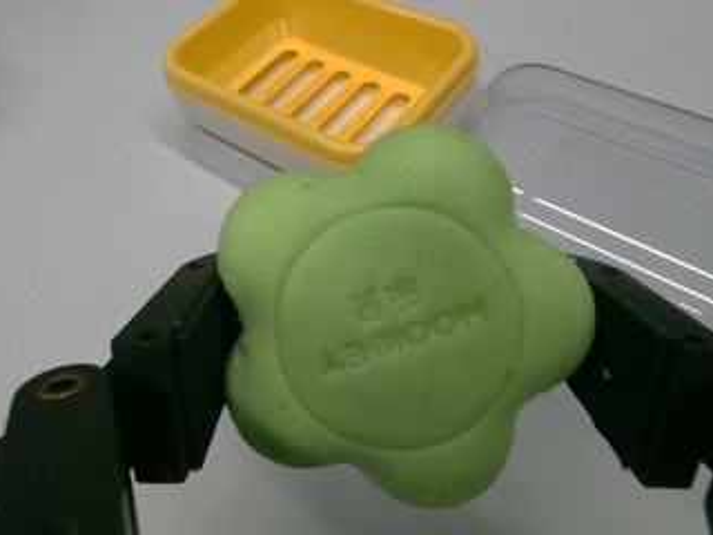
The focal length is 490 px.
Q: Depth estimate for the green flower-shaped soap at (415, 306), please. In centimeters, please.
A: Approx. 7.1 centimeters.
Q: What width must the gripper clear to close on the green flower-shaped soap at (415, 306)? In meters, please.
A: Approx. 0.056 meters.
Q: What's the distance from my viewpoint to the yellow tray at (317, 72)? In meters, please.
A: Approx. 0.250 meters.
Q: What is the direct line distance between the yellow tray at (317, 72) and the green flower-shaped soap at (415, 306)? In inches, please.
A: Approx. 8.2 inches.
